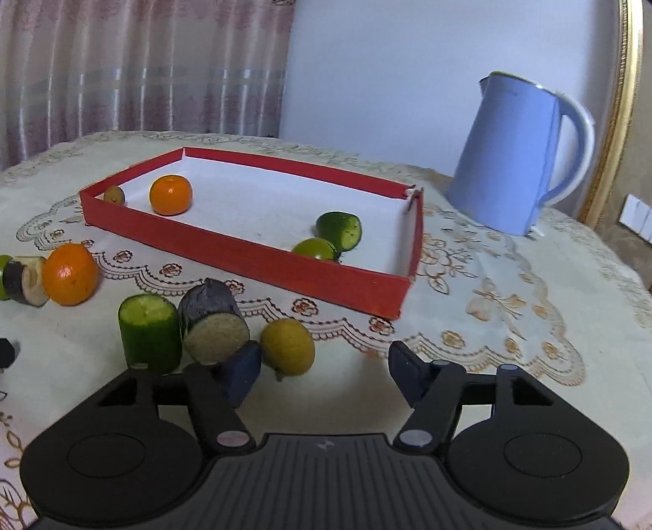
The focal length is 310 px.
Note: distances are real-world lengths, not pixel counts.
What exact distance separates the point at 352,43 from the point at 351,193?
0.954 metres

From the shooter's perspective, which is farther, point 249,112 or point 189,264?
point 249,112

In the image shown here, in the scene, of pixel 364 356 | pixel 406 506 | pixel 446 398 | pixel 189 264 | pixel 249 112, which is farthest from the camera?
pixel 249 112

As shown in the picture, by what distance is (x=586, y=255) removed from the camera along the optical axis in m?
0.400

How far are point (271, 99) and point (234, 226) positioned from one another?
3.815 feet

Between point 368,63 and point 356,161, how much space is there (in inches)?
26.57

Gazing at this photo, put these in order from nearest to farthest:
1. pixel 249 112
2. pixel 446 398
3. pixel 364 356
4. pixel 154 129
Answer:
pixel 446 398 < pixel 364 356 < pixel 154 129 < pixel 249 112

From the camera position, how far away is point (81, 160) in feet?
1.332

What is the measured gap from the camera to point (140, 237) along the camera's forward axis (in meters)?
0.225

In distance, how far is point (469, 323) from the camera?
0.211 meters

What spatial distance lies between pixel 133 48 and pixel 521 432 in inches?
44.35

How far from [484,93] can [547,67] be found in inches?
23.42

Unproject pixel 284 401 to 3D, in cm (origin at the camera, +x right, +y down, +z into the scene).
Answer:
(-2.0, 6.6, 14.1)

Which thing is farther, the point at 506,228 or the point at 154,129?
the point at 154,129

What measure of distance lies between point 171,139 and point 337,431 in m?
0.613

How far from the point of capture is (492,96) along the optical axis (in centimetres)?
34.5

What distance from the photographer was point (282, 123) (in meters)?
1.258

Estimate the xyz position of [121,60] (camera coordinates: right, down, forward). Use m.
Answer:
(-0.610, -0.618, 0.628)

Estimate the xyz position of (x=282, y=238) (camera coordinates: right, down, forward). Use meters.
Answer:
(-0.038, -0.023, 0.267)

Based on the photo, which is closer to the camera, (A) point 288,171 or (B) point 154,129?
(A) point 288,171

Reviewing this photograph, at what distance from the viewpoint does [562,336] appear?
21.0 cm

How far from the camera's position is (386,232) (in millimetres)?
302

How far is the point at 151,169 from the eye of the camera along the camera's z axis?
0.322 meters
